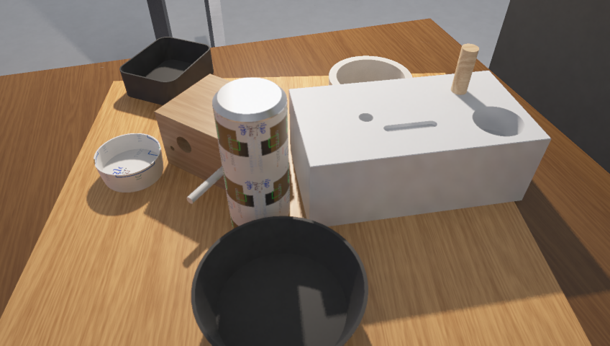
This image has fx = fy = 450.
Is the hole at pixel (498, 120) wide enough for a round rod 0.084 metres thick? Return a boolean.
False
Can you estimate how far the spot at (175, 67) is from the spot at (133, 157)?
0.187 metres.
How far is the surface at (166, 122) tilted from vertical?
0°.
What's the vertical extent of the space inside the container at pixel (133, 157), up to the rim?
0.019 metres.
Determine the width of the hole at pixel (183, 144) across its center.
0.018 metres.
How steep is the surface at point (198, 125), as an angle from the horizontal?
0°.
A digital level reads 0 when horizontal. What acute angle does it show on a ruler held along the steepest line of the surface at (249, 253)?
69°.
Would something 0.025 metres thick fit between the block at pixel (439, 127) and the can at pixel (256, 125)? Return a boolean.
False
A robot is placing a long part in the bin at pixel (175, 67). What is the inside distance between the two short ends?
0.094 metres.
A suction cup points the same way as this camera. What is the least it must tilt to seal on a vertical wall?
43°.
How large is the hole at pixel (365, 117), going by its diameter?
0.013 metres.
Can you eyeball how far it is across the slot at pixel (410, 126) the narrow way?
0.009 metres.
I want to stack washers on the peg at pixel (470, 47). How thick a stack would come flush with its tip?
0.044 metres.
